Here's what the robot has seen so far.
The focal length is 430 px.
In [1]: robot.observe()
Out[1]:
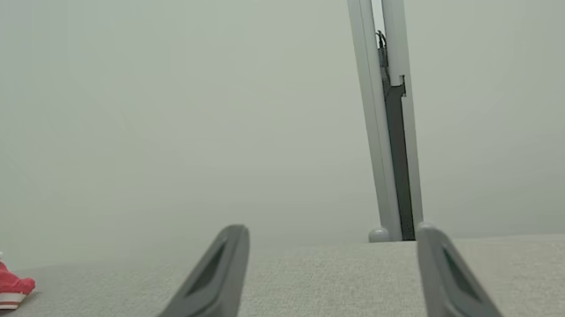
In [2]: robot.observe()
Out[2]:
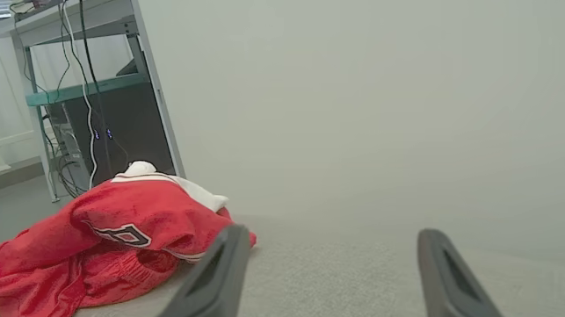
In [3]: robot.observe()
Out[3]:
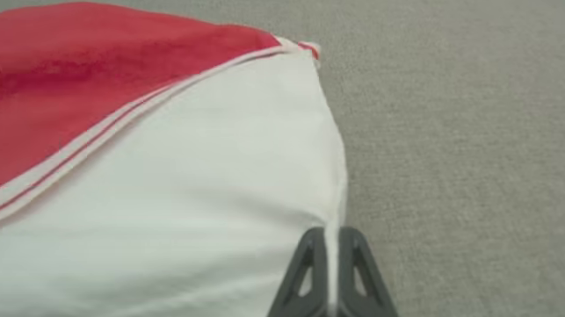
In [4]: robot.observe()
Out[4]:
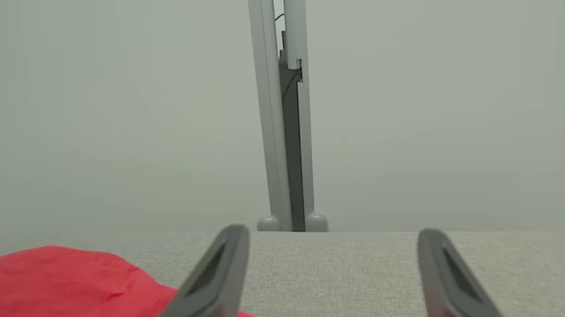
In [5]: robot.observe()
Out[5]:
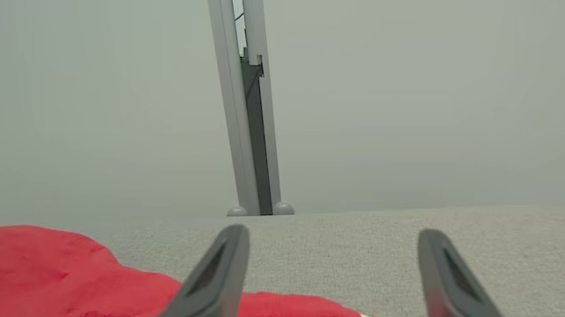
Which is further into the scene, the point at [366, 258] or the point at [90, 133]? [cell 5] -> point at [90, 133]
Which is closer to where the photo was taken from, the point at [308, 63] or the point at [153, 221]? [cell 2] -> point at [153, 221]
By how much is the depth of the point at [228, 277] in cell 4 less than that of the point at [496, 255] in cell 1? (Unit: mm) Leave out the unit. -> 281
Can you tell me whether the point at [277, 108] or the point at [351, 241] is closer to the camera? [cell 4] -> point at [351, 241]
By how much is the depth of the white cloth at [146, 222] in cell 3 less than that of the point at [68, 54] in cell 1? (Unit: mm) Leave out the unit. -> 698
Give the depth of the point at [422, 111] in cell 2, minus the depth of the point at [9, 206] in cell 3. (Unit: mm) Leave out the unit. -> 531
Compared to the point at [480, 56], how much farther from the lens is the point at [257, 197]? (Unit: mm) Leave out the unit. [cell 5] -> 133
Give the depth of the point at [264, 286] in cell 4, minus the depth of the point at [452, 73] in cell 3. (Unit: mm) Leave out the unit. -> 100
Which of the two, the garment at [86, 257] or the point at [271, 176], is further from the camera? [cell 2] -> point at [271, 176]
